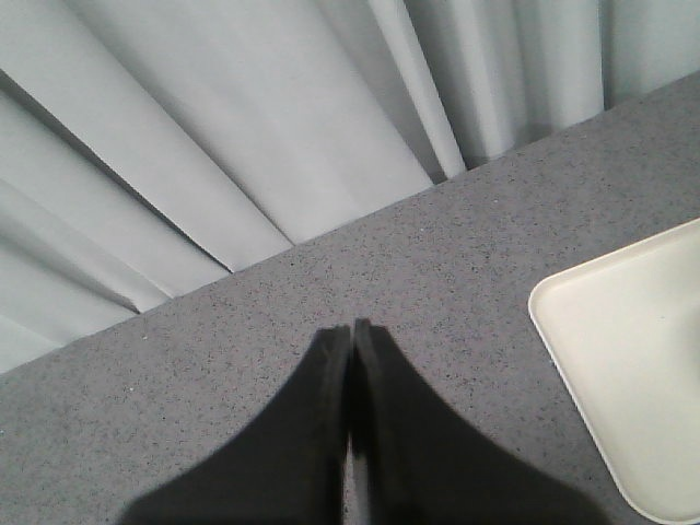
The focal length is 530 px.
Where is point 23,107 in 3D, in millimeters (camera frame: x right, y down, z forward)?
(-294, -117, 485)

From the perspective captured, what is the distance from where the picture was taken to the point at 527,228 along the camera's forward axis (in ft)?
1.860

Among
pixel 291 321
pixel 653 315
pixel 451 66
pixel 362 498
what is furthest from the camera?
pixel 291 321

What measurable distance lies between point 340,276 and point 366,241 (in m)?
0.054

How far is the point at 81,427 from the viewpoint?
2.073 ft

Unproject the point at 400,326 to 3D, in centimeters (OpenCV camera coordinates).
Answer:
(5.2, 9.1, 55.5)

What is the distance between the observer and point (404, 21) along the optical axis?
49.3cm

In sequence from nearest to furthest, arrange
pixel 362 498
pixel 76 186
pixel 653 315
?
pixel 362 498 < pixel 653 315 < pixel 76 186

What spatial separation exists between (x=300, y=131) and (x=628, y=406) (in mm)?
389

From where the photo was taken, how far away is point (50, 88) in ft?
1.458

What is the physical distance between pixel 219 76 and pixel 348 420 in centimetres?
45.8

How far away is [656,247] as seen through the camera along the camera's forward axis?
0.496 meters

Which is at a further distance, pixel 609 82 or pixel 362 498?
pixel 609 82

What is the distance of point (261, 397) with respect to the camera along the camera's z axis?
1.854ft

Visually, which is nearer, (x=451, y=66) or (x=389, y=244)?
(x=451, y=66)

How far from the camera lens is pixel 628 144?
582mm

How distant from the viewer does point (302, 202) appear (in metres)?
0.637

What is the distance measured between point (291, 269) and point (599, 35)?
43.1cm

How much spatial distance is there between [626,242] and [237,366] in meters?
0.422

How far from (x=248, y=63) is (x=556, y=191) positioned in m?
0.345

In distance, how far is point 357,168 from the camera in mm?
609

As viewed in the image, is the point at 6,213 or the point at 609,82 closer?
the point at 6,213

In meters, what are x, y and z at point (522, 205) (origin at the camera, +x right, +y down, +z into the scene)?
(0.187, -0.036, 0.587)
